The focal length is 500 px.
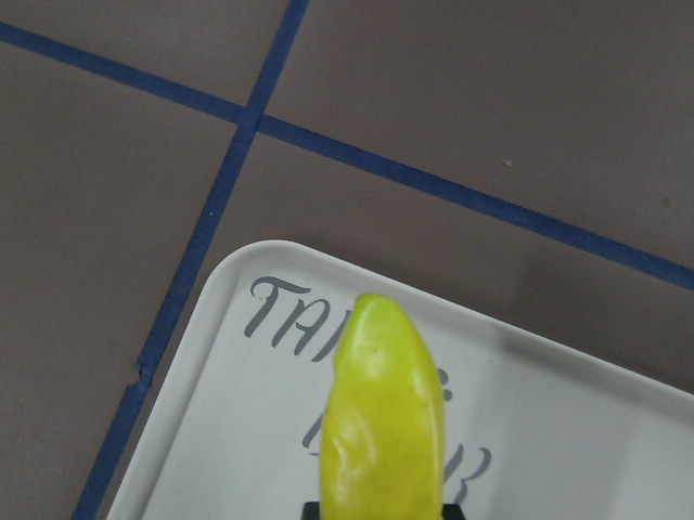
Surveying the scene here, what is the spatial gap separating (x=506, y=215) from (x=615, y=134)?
69mm

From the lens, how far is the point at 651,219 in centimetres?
24.3

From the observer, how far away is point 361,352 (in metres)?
0.139

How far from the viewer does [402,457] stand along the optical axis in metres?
0.129

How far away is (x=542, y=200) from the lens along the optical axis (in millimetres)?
245

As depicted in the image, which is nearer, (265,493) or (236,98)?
(265,493)

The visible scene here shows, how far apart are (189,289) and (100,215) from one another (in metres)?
0.058

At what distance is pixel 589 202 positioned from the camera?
0.804 feet

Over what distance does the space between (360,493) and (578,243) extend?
0.171 metres

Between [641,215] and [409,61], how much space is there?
0.137 m

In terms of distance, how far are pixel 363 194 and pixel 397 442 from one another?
14.1cm

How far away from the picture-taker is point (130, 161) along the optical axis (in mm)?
250

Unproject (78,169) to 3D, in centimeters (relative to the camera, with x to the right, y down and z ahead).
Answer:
(-13.4, -4.6, 25.0)

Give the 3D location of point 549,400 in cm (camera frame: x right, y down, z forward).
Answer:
(9.2, 6.3, 22.9)

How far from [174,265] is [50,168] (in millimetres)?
81

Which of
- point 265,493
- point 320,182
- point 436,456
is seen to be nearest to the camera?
point 436,456

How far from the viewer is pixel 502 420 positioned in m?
0.228

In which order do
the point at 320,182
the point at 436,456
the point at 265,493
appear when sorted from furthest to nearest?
the point at 320,182 > the point at 265,493 > the point at 436,456

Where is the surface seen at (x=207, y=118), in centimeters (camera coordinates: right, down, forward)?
(-7.0, -7.3, 25.3)

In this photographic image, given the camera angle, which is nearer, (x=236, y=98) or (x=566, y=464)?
(x=566, y=464)

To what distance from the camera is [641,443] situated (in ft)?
0.742

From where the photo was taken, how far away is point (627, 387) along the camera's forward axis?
22.7cm
